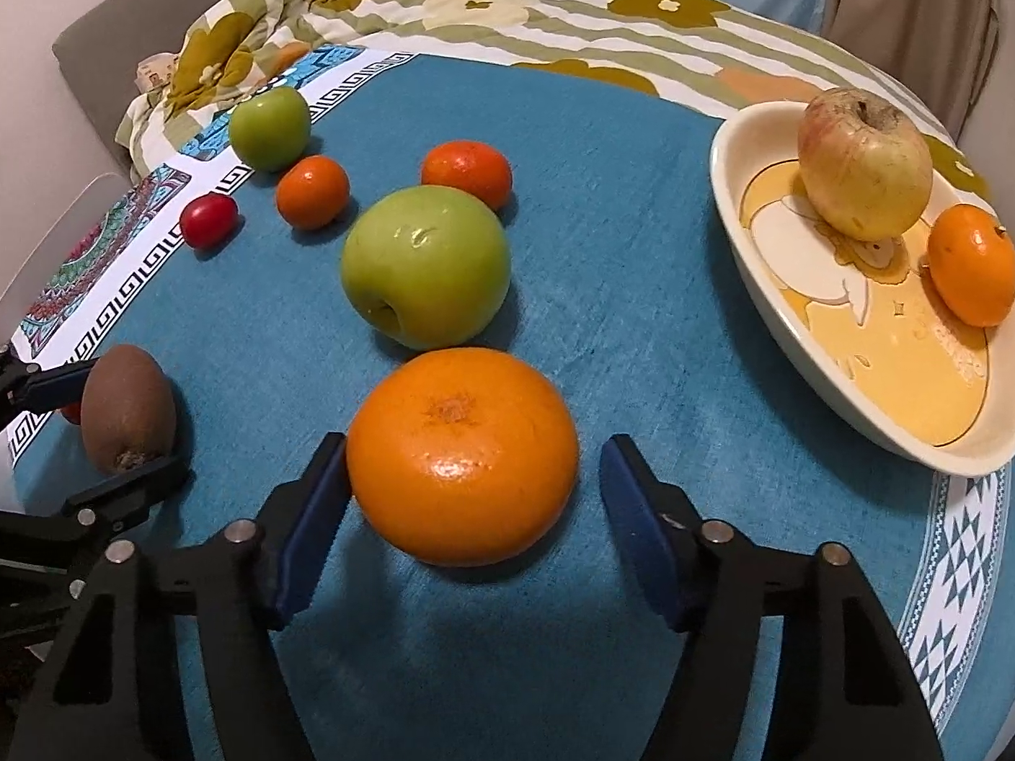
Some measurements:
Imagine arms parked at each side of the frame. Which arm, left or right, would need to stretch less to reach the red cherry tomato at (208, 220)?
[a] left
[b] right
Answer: a
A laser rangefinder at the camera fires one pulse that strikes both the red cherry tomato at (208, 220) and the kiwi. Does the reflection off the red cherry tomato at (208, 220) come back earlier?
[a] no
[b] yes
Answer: a
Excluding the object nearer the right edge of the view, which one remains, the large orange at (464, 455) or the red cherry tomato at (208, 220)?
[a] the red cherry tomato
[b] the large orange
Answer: a
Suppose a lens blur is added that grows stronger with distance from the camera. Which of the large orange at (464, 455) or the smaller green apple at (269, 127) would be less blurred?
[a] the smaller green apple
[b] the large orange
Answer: b
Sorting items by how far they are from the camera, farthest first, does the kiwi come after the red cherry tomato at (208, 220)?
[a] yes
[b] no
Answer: a
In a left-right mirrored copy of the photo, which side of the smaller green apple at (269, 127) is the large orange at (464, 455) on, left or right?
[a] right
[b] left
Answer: b
